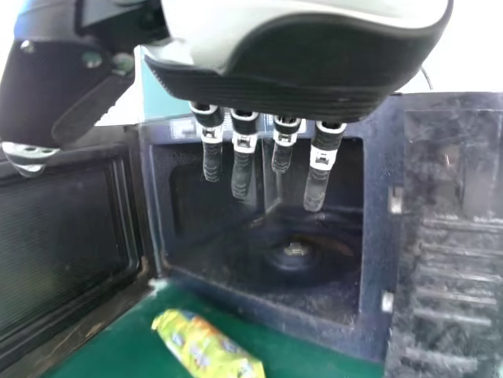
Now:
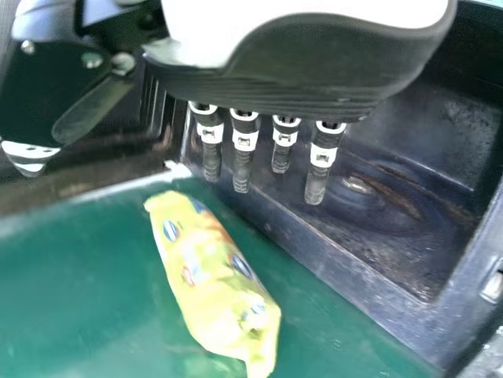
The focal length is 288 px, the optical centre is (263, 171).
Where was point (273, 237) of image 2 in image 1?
[246, 316]
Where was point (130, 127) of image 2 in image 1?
[116, 269]
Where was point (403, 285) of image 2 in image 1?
[336, 320]
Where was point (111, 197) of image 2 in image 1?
[121, 324]
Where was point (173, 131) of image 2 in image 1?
[146, 257]
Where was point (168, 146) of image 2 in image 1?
[147, 270]
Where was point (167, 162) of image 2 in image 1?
[150, 282]
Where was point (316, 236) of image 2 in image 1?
[272, 307]
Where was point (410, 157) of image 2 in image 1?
[336, 205]
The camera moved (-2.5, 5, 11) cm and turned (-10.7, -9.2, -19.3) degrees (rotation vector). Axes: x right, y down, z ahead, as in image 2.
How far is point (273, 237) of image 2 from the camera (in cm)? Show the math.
Same point in image 1: (246, 316)
Lens distortion: too large to triangulate
Depth ≈ 26.7 cm
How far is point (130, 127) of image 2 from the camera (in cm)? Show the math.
Same point in image 1: (116, 269)
Lens distortion: too large to triangulate
Depth ≈ 28.9 cm
